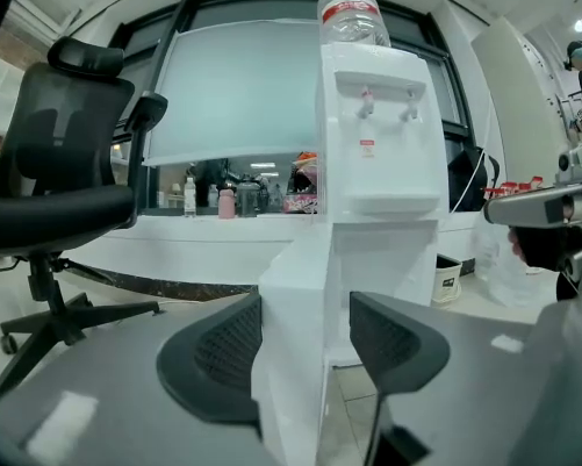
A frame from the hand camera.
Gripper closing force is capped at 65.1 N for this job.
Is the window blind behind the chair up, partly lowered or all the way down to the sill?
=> Partly lowered
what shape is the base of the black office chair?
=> Star-shaped, with legs spreading outward
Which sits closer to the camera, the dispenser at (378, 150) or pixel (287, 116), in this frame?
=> The dispenser at (378, 150).
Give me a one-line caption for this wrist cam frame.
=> A gripper's-eye view of an office with a white water dispenser by a window and a black swivel chair to the left.
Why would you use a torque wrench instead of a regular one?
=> It lets you tighten a fastener to a set torque so you don't over- or under-tighten it.
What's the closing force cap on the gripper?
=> The gripper's closing force is capped at 65.1 N.
